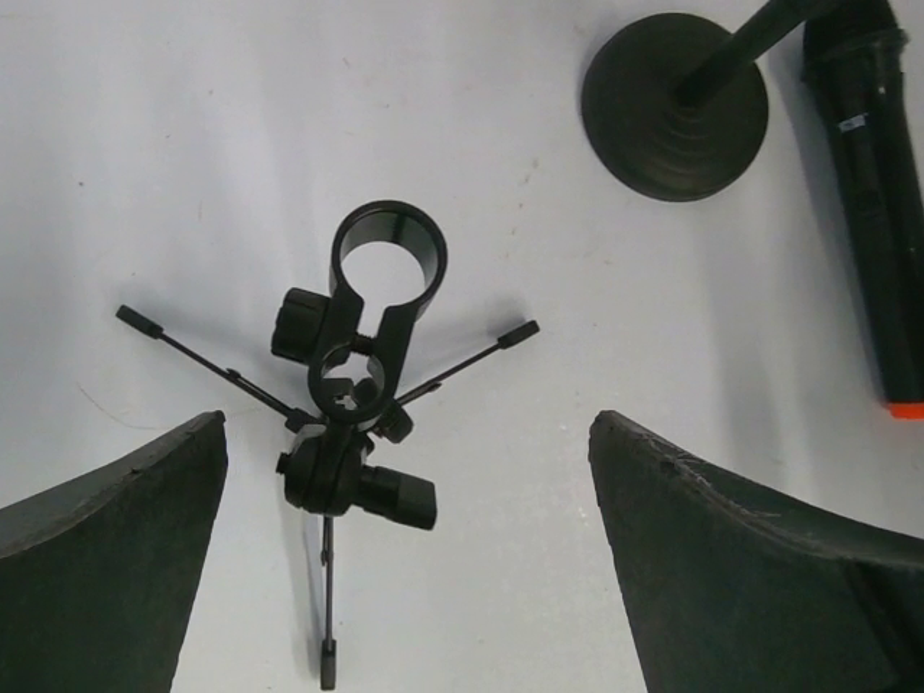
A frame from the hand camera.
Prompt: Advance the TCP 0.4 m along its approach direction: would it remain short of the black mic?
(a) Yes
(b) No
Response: (b) No

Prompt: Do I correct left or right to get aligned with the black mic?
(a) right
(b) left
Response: (a) right

